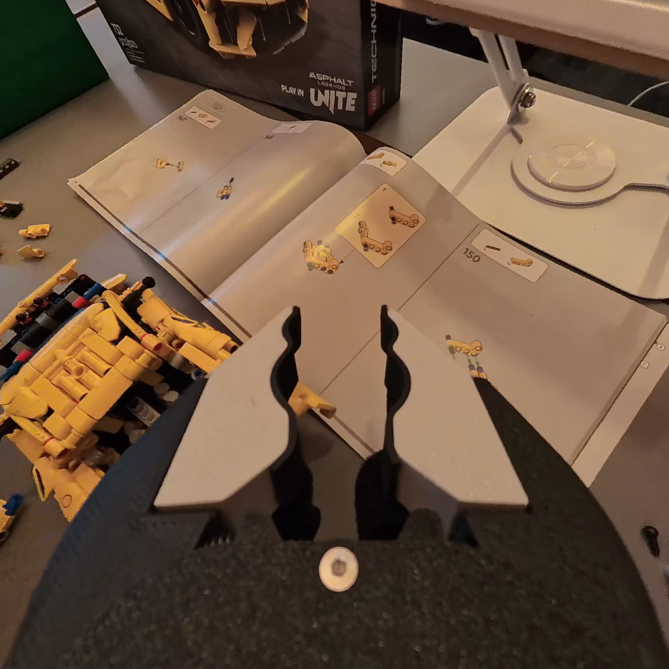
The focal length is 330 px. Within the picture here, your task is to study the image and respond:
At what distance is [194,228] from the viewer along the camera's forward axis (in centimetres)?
26.6

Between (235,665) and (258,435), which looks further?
(258,435)

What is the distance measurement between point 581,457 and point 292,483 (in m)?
0.181

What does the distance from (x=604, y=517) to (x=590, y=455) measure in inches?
6.01

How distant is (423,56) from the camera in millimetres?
374

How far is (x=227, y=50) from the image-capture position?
1.155 feet

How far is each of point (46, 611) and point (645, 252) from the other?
1.065ft

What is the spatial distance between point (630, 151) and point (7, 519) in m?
0.513

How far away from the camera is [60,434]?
160 millimetres

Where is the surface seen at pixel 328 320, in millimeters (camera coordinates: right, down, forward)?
(-3, -9, 223)

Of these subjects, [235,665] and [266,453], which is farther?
[266,453]

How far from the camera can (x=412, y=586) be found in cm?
4.6

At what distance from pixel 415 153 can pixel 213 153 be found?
0.676 ft

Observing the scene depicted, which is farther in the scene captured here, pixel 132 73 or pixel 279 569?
pixel 132 73

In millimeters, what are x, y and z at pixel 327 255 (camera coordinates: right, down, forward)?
(-4, -56, 234)

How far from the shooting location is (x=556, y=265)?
229 mm

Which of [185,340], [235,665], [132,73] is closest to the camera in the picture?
[235,665]

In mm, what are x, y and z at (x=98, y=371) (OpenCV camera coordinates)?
(-122, 20, 174)

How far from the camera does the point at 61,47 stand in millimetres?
418

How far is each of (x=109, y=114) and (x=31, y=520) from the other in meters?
0.456

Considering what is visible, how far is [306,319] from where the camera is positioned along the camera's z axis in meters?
0.222

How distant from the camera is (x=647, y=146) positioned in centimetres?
25.7

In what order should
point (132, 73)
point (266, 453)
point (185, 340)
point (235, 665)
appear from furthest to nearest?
point (132, 73)
point (185, 340)
point (266, 453)
point (235, 665)
